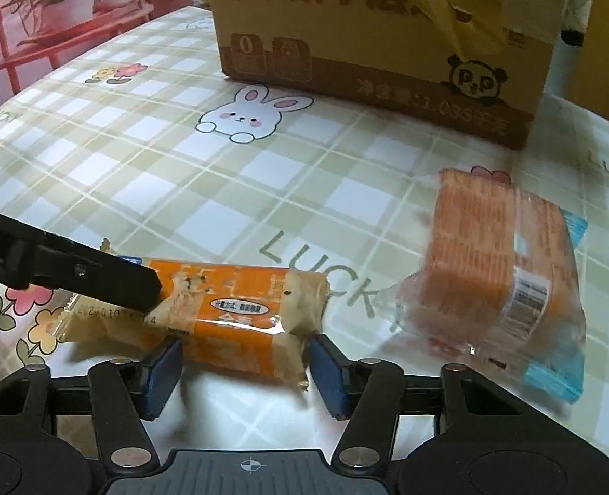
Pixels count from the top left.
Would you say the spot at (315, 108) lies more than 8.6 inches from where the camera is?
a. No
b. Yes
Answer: b
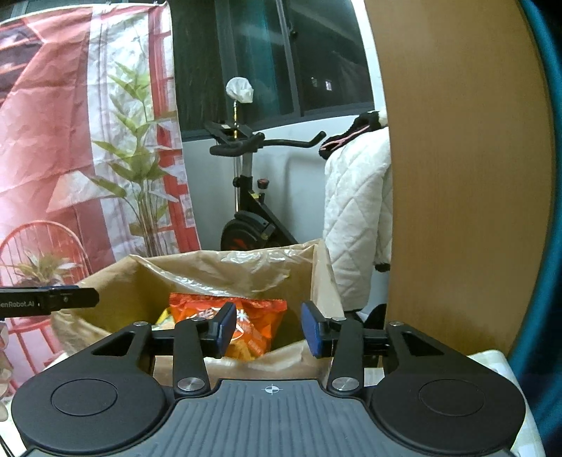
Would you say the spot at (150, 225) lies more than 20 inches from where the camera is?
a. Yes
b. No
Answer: a
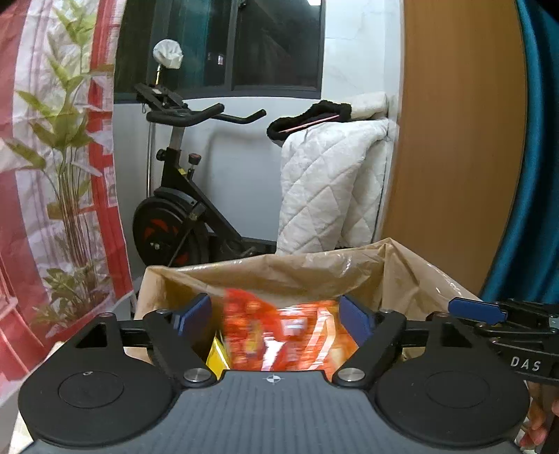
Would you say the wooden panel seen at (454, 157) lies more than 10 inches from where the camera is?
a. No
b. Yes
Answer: b
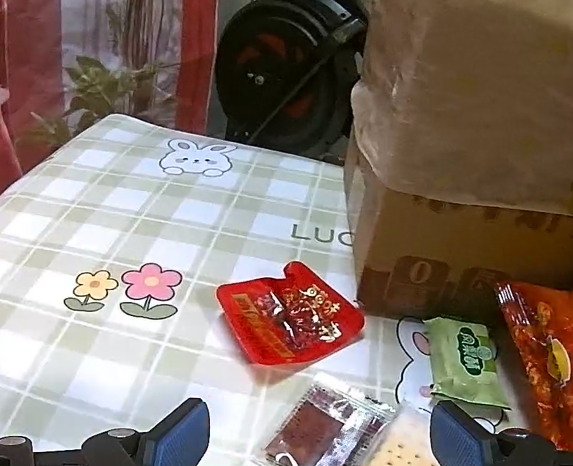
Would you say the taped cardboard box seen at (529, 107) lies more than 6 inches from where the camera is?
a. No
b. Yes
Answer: b
